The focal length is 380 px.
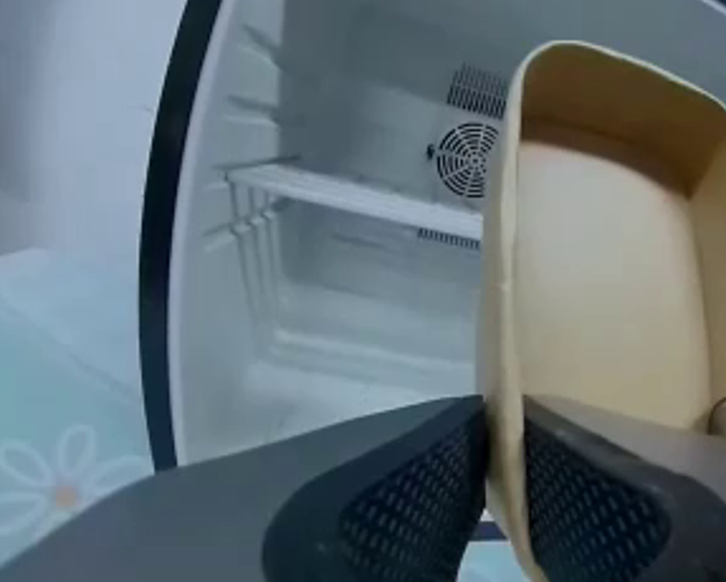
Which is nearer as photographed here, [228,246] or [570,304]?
[570,304]

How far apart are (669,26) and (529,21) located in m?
0.120

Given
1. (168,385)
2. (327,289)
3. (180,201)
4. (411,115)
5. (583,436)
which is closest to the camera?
(583,436)

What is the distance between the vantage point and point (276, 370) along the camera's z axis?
42.7 centimetres

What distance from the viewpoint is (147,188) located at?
0.691 ft

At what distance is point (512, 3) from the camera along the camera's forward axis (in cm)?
22.8

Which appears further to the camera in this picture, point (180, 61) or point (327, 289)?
point (327, 289)

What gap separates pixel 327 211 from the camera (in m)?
0.410

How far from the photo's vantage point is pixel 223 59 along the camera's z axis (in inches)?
7.35

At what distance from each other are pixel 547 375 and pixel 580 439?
0.051m

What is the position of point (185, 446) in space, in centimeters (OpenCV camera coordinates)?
(-13.0, 11.3, 28.6)

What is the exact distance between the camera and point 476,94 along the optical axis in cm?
34.6

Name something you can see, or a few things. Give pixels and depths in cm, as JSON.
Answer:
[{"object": "fan grille", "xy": [476, 160], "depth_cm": 36.4}]

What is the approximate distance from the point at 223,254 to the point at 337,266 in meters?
0.173

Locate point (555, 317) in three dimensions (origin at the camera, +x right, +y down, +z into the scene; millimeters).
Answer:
(66, 12, 124)

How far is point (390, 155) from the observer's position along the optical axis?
0.380 meters

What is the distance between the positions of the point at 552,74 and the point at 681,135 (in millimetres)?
63

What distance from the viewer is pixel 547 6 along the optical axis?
0.211 metres
